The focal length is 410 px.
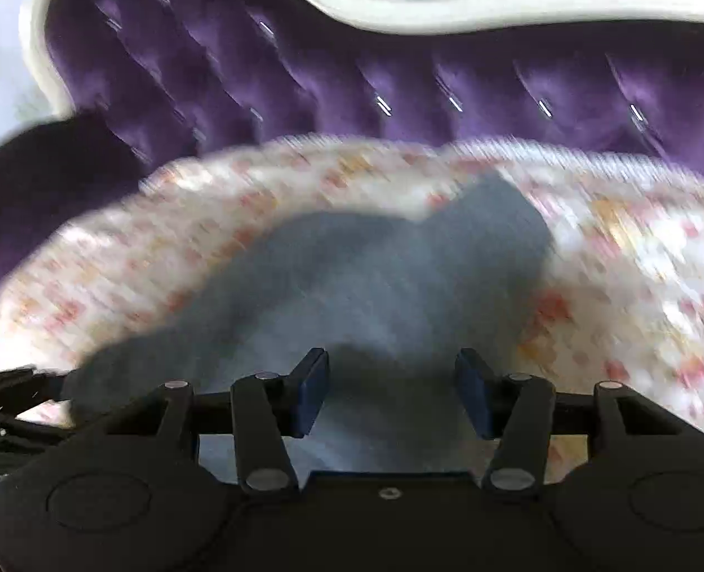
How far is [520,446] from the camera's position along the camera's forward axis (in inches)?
2.55

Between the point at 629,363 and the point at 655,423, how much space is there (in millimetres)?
142

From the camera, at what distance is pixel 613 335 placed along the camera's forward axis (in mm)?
195

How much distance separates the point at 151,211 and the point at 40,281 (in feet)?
0.562

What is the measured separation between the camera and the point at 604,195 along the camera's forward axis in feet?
0.935

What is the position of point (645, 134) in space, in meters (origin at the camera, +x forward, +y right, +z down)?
(0.292, 0.268, -0.138)

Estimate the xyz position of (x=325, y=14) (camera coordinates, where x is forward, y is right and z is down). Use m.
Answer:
(0.430, -0.040, -0.331)

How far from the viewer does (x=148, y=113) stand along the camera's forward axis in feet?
1.745

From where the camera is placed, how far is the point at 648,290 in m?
0.209

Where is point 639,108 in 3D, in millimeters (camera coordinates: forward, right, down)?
(283, 259, -160)

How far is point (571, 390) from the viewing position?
17.9 cm

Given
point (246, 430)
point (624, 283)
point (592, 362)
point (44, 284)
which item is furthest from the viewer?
point (44, 284)

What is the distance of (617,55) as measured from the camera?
0.272m

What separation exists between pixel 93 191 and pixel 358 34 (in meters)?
0.439

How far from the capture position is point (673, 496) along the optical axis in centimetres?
4.2

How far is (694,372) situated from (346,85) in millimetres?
454

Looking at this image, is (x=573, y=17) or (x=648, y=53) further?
(x=573, y=17)

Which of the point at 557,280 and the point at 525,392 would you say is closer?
the point at 525,392

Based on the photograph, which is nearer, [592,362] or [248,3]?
[592,362]

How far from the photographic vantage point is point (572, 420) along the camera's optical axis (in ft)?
0.272

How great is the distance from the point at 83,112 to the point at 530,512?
703 millimetres

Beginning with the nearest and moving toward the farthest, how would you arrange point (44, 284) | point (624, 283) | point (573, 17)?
point (624, 283) → point (573, 17) → point (44, 284)

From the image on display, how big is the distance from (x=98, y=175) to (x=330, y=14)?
0.409 meters
